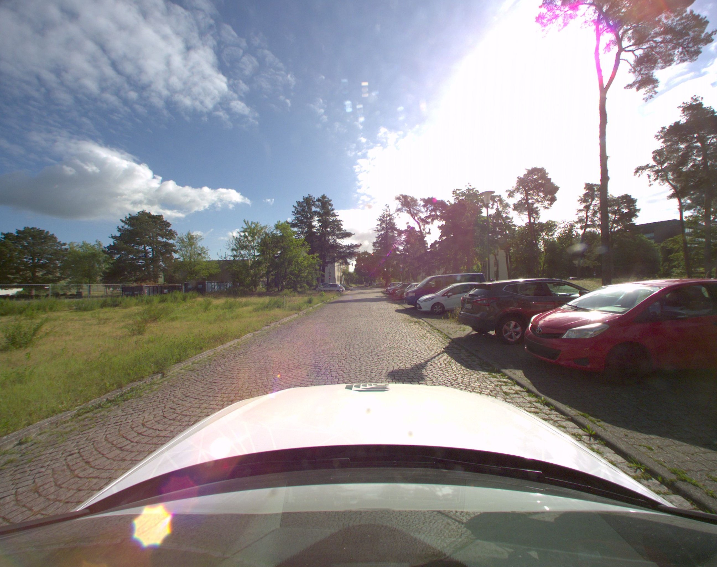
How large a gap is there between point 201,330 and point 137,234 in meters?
65.4

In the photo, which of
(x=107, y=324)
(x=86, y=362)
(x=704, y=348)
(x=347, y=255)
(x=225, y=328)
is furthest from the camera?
(x=347, y=255)

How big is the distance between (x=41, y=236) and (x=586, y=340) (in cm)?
10121

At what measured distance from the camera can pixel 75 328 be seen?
10.3 m

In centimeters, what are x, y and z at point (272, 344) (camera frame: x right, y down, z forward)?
(-239, 162, 701)

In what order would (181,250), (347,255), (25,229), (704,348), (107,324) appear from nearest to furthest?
(704,348) → (107,324) → (347,255) → (181,250) → (25,229)

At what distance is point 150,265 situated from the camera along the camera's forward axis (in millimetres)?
55930

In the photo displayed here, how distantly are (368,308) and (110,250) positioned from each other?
65528 millimetres

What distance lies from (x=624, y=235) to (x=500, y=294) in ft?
213

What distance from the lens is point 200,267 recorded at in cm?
6216

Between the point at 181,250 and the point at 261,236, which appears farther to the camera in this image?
the point at 181,250

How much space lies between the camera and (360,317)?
480 inches

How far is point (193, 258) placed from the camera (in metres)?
60.8

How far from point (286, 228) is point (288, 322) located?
26.8m

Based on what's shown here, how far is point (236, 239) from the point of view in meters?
35.7

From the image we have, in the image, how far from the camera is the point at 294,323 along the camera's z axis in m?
11.0

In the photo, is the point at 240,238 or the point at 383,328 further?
the point at 240,238

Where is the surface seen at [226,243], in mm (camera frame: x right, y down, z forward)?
(-18797, -5197, 36692)

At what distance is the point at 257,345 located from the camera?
7.02 metres

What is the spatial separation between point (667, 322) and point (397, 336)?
201 inches

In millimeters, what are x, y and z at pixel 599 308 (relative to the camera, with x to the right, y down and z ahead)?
(3863, 426, 4386)

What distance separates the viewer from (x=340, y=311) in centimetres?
1461

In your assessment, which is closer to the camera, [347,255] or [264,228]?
[264,228]
